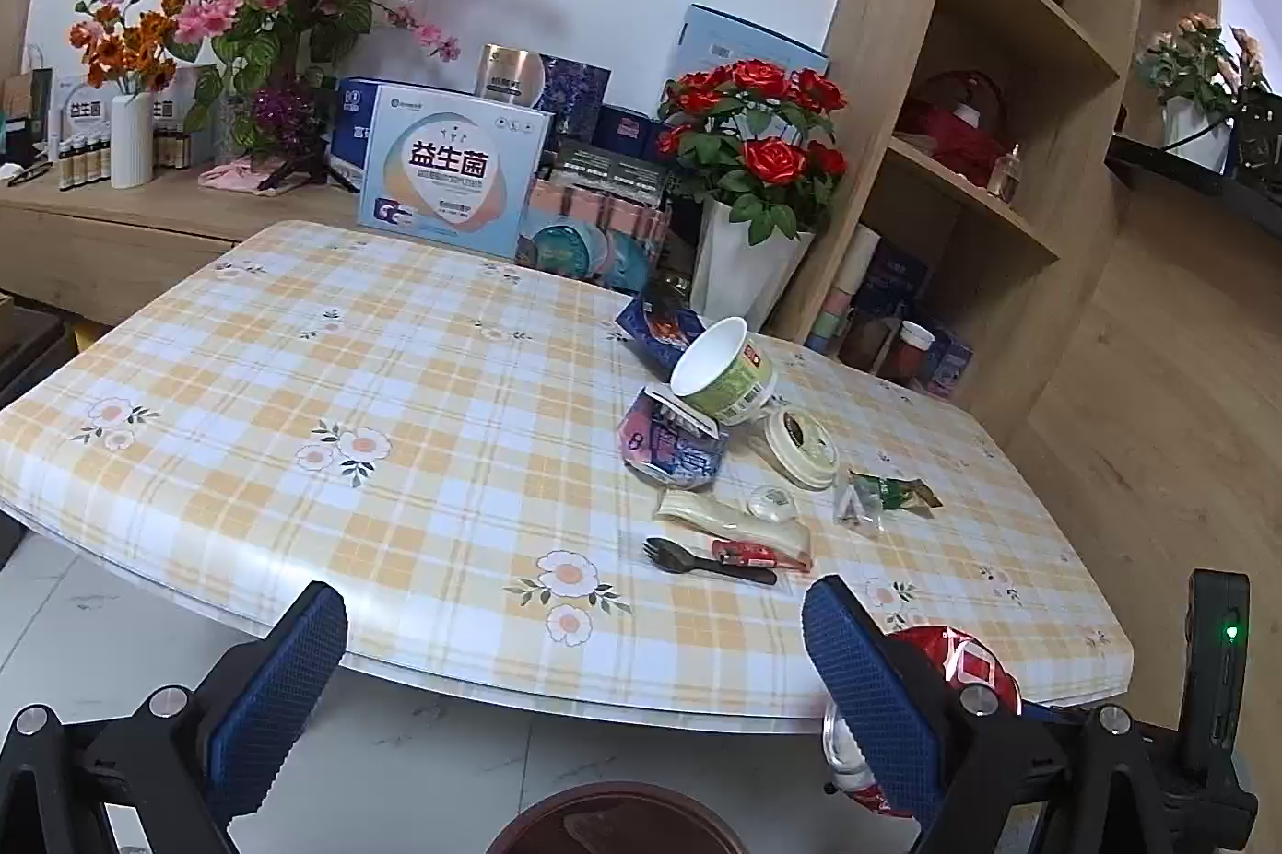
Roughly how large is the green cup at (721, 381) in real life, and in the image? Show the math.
Actual size ≈ 7.0 cm
Endpoints: (700, 410), (752, 343)
Apparent size = √((752 - 700)² + (410 - 343)²) = 85 px
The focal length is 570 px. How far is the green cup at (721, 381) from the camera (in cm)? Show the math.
Distance = focal length · actual size / apparent size = 570 · 7.0 / 85 = 46.9 cm
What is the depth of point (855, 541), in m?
0.45
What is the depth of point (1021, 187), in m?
0.75
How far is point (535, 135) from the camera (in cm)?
75.5
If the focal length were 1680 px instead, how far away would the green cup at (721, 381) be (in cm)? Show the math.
Distance = focal length · actual size / apparent size = 1680 · 7.0 / 85 = 138.4 cm
